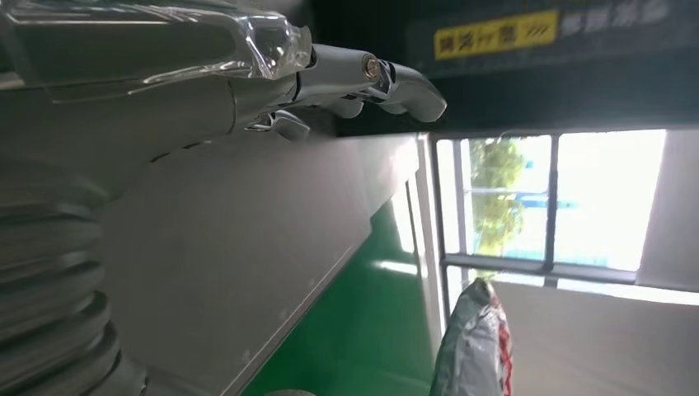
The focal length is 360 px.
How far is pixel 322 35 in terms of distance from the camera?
1.131ft

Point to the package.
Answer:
(473,347)
